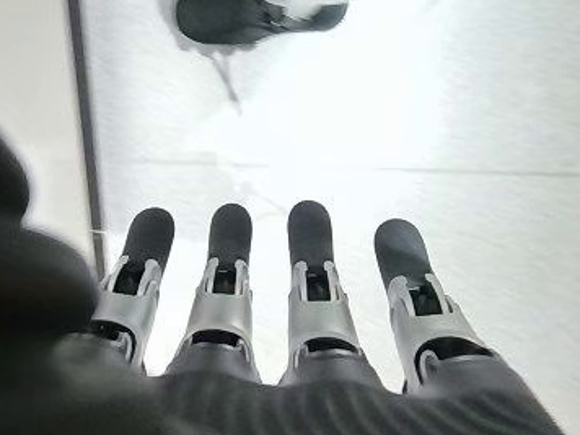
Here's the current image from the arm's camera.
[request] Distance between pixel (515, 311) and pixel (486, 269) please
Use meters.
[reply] approx 0.069 meters
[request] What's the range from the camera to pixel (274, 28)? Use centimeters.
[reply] I'd estimate 49.1 centimeters.
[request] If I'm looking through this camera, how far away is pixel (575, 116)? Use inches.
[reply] Roughly 22.0 inches.
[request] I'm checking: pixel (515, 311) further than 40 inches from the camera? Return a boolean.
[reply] false
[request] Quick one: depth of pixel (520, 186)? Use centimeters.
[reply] The camera is 58.2 centimeters from pixel (520, 186).
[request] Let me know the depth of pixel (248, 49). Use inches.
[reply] I'd estimate 20.8 inches.
